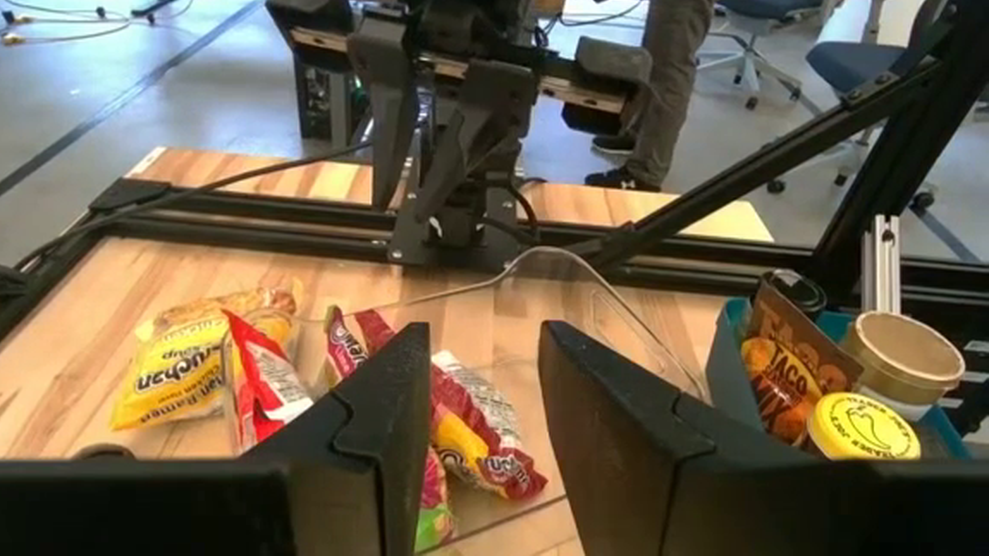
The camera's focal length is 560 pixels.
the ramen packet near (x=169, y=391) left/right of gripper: Left
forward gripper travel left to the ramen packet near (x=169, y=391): 222 millimetres
